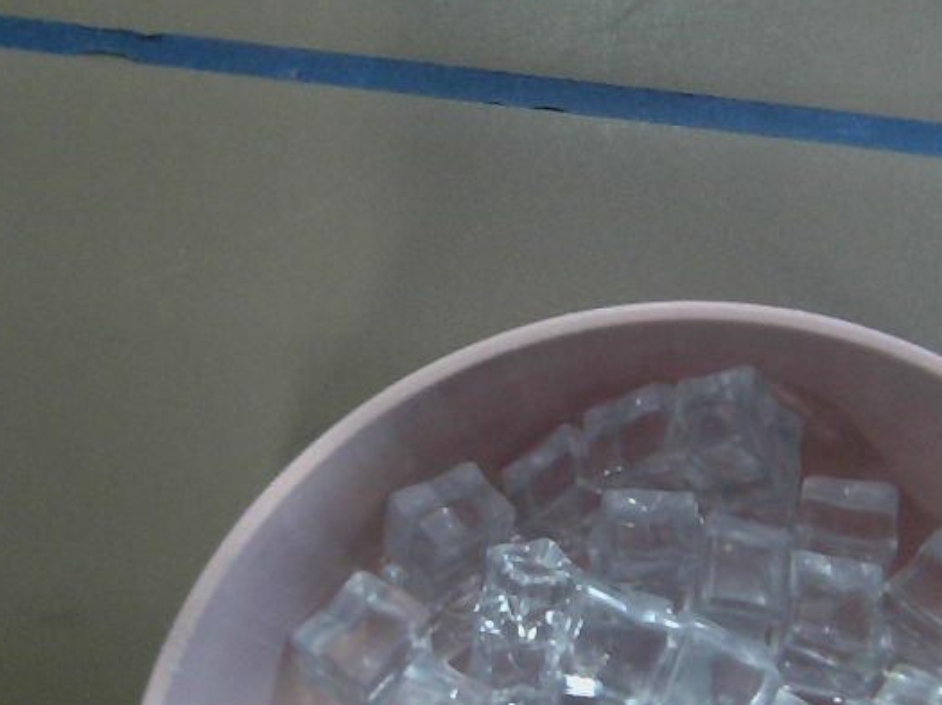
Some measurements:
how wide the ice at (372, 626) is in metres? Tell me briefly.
Approximately 0.029m.

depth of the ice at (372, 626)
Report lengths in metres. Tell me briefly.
About 0.194m from the camera.

